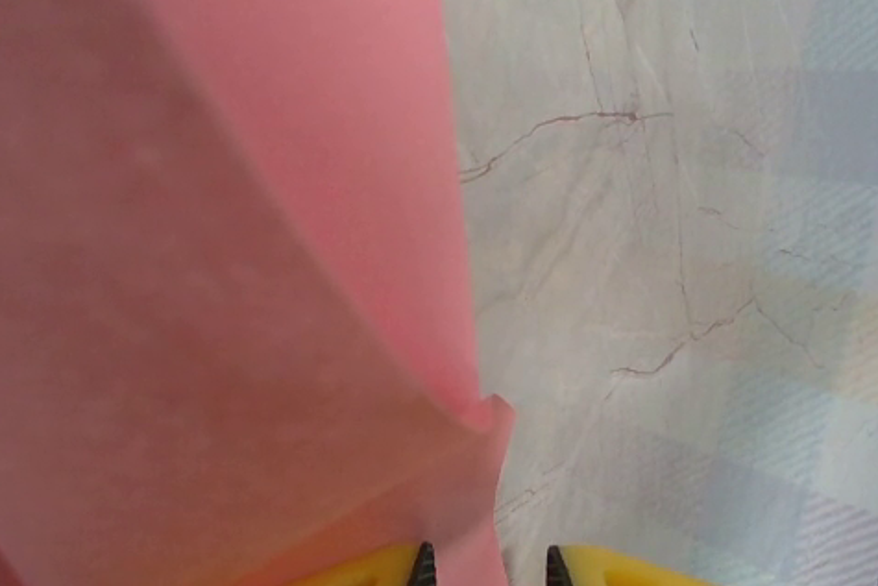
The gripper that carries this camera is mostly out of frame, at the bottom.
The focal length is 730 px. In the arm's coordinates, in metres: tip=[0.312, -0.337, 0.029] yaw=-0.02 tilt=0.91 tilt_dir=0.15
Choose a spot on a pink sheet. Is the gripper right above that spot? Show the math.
Pink sheet: at (191, 378)
Going straight down, the gripper lands at: (432, 552)
Gap right in the image ~ -0.030 m
Gap up in the image ~ 0.035 m
Image right, in the arm's axes = (cos(yaw), sin(yaw)) = (cos(-0.02), sin(-0.02)) = (1.000, -0.020)
Image up, in the arm's axes = (-sin(yaw), cos(yaw)) = (0.020, 1.000)
Move = gap right * image right + gap up * image up = -0.030 * (1.000, -0.020) + 0.035 * (0.020, 1.000) = (-0.029, 0.036) m
Goal = tip + move = (0.312, -0.337) + (-0.029, 0.036) = (0.283, -0.301) m
Length of the move = sqrt((-0.029)**2 + 0.036**2) = 0.046 m
Lined up (within 0.02 m)? 0.046 >= 0.02, so no
